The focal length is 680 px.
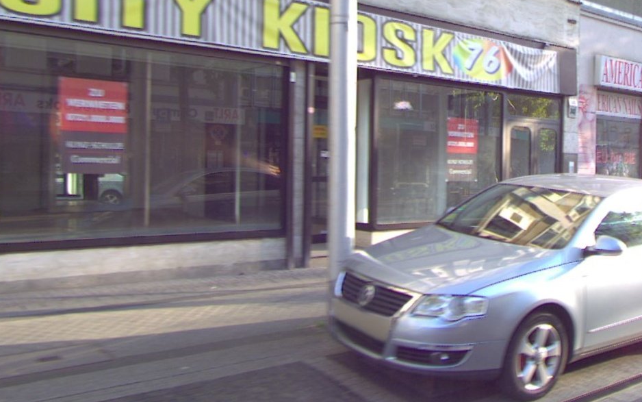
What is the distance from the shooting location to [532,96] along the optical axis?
12828 mm

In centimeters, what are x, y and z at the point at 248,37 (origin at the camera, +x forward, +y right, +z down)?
(844, -87, -193)

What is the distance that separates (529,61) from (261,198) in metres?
5.33

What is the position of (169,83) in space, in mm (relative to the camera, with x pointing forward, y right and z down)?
(13969, -2986, -2273)

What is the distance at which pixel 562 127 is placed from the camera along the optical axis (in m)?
12.2

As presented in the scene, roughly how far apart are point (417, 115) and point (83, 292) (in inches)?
287

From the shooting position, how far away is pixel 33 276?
291 inches

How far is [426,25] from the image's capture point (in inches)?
393

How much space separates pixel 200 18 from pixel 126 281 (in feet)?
9.86

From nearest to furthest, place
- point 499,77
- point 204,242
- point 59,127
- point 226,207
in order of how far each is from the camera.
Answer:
point 59,127, point 204,242, point 499,77, point 226,207

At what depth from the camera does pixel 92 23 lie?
24.5ft

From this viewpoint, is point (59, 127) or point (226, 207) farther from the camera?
point (226, 207)

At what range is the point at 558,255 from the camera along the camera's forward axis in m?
4.72

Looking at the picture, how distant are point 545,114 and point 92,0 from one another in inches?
333

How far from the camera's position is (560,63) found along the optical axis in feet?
38.5

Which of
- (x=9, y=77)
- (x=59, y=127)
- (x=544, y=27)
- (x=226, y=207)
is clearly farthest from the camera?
(x=226, y=207)

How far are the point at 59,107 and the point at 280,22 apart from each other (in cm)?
279

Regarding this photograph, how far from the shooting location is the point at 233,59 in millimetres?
9209

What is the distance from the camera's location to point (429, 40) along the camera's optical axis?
32.8 ft

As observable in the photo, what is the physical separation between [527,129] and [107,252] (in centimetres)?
841

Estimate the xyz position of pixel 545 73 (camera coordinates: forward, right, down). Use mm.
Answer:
(11517, 3949, -2149)

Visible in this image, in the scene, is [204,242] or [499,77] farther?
[499,77]

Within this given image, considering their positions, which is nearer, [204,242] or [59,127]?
[59,127]
